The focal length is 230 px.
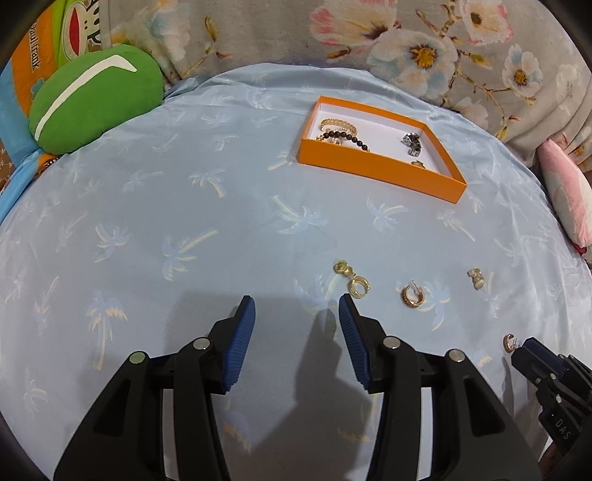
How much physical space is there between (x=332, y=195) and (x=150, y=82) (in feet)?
1.623

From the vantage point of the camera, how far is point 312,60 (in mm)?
393

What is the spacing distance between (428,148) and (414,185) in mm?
155

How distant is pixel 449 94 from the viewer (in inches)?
15.53

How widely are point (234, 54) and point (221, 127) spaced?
0.262 metres

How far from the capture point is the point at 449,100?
1.344 ft

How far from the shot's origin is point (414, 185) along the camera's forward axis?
9.18 inches

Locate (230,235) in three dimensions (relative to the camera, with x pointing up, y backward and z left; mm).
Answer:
(4, -168, 49)

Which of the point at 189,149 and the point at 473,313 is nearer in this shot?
the point at 473,313

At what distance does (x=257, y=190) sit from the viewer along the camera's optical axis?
0.206 meters

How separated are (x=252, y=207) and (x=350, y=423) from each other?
174 millimetres

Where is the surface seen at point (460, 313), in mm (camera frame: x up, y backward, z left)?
(-58, -138, -130)

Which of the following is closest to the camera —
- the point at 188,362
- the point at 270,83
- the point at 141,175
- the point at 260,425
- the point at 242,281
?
the point at 188,362

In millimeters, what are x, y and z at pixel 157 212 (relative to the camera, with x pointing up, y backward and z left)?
(25, -177, 124)

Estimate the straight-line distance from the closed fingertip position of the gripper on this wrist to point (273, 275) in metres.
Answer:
0.026

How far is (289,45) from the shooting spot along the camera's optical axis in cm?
36.3

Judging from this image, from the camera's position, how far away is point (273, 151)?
0.260 metres

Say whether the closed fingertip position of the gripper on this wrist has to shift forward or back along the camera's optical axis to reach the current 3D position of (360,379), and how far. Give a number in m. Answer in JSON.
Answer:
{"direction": "back", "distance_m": 0.059}

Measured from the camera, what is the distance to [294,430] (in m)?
0.087

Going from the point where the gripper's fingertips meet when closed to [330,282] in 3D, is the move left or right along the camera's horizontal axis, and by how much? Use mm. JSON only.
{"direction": "right", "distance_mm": 23}

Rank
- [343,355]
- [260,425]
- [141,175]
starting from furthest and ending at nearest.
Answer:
1. [141,175]
2. [343,355]
3. [260,425]

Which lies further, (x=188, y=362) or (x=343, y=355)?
(x=343, y=355)

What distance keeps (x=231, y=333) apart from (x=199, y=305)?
2.18 inches

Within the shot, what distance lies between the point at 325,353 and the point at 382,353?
0.053 metres

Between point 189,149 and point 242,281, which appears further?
point 189,149

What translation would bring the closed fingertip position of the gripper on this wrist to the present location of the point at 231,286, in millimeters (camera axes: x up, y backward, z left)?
(5, -10, 41)

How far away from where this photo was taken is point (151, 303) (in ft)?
0.404
